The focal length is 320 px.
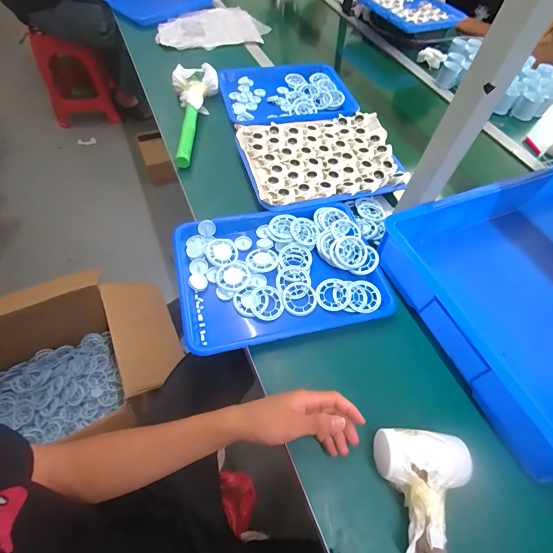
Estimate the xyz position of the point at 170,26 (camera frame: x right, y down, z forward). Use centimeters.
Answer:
(-36.2, -85.5, 110.2)

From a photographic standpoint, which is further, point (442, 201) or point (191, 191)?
point (191, 191)

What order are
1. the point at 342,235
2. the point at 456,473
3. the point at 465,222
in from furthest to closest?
the point at 465,222 > the point at 342,235 > the point at 456,473

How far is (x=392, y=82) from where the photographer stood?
140.4 cm

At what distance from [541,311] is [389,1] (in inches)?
45.78

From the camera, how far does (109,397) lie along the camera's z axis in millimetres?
1030

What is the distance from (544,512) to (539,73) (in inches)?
44.77

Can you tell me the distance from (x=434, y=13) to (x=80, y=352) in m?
1.659

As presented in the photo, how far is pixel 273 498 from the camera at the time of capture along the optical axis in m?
1.044

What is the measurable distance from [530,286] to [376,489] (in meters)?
0.491

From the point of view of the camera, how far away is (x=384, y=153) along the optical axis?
709 mm

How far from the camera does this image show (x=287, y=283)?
0.545m

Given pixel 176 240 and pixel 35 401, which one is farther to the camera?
pixel 35 401

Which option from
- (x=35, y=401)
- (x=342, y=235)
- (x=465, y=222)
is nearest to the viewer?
(x=342, y=235)

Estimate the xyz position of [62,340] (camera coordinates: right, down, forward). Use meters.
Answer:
(-0.702, 0.209, 1.057)

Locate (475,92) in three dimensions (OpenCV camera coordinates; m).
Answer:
(0.251, -0.231, 0.404)

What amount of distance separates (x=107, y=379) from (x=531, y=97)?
1.501 metres

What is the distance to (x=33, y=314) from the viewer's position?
0.895 meters

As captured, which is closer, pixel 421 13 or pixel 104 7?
pixel 421 13

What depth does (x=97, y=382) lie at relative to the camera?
1.039 m

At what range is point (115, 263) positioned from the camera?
1570 millimetres

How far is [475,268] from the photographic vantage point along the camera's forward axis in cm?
61.7

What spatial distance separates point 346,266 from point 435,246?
0.623 ft
